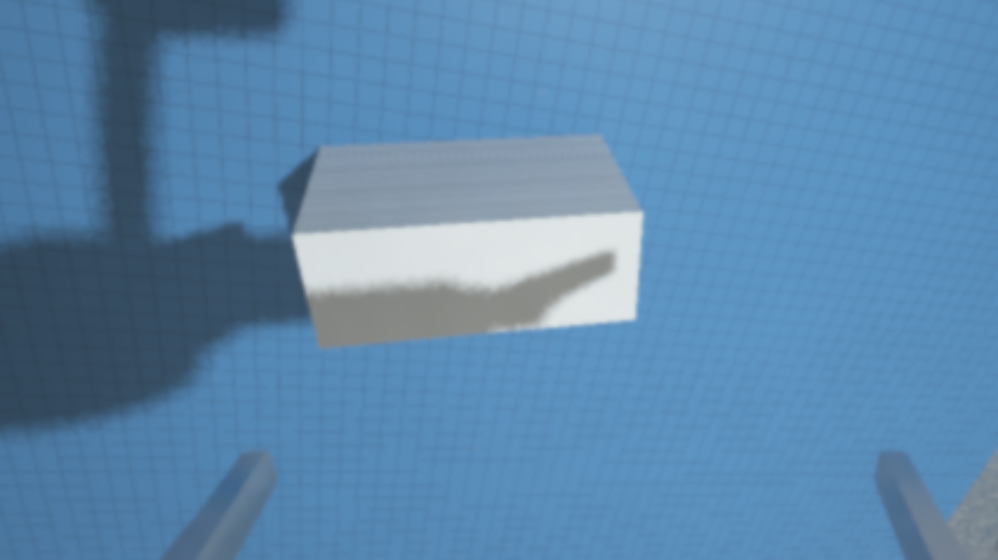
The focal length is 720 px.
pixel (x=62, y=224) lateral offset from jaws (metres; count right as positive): -0.18
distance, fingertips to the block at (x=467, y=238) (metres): 0.10
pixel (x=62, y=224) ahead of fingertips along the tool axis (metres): 0.13
